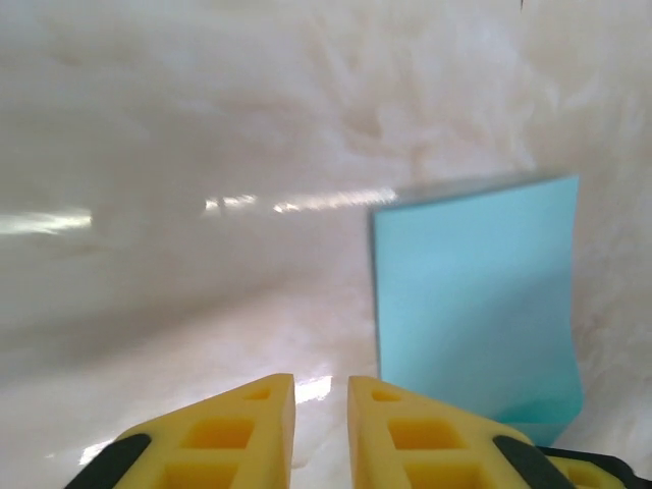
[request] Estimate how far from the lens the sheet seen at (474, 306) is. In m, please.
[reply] approximately 0.151 m
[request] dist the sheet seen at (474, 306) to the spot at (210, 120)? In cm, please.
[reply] approximately 11.3 cm
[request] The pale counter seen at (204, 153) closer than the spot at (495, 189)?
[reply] yes
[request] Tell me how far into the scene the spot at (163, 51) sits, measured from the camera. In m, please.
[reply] approximately 0.096 m
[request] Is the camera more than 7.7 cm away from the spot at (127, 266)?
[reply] yes
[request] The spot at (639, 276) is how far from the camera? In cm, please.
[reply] approximately 18.9 cm
